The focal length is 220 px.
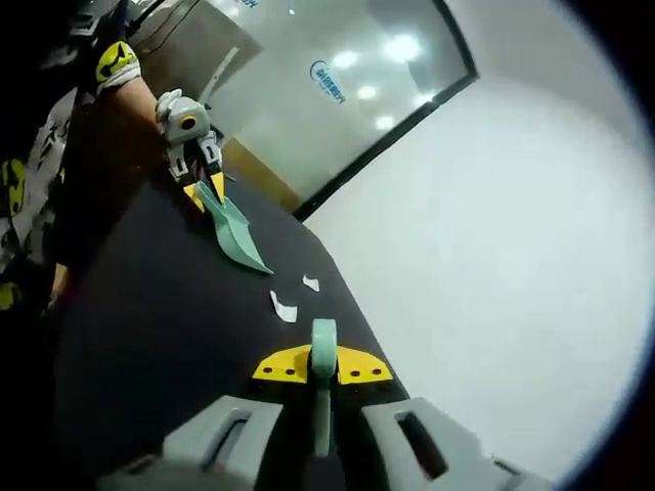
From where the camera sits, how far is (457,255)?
1.944 ft

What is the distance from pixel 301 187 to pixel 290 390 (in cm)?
112.0

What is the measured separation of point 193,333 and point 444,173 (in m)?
0.935

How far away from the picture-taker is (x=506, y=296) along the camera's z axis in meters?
0.440

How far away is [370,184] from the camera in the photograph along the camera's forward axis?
0.986m

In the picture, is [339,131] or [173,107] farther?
[339,131]

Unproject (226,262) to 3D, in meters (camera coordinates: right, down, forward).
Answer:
(-0.153, 0.026, 0.308)

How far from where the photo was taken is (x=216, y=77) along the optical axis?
0.605m

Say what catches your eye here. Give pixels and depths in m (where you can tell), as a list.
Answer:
- pale floor (513, 255)
- dark bench (164, 338): 0.140 m
- green broom (323, 348): 0.081 m

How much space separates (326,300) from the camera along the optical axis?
20.95 inches

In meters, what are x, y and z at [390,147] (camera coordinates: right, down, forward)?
(0.342, -0.519, 1.029)

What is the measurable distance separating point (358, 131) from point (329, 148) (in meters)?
0.184

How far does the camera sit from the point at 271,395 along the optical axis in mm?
60

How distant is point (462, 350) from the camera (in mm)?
456

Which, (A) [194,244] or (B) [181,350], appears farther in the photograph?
(A) [194,244]

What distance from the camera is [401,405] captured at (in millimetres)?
53

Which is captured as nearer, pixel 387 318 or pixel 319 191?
pixel 387 318

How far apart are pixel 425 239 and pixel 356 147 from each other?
0.642m
